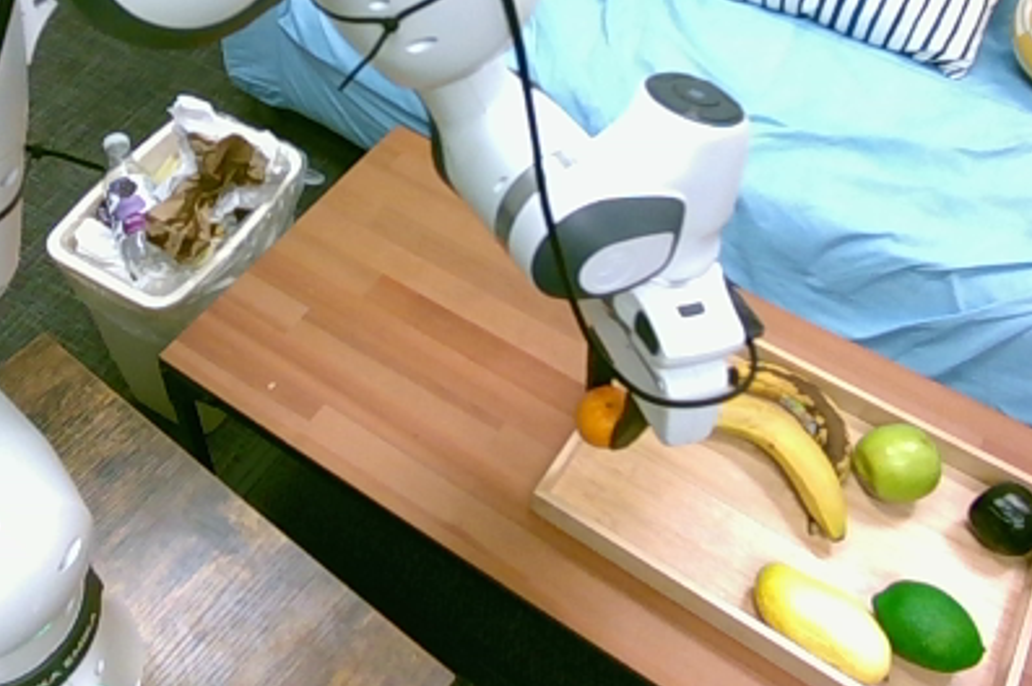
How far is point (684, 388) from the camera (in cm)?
75.4
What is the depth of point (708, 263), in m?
0.757
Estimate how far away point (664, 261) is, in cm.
69.6
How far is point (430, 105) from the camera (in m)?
0.534
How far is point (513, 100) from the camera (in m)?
0.732
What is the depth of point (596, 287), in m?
0.682
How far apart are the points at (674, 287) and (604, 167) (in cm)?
13.3
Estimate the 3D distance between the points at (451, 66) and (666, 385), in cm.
36.6
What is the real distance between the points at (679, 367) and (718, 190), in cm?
13.6
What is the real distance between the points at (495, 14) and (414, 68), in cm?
4.7
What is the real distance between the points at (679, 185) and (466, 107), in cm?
21.8
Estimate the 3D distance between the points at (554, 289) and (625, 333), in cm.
17.0
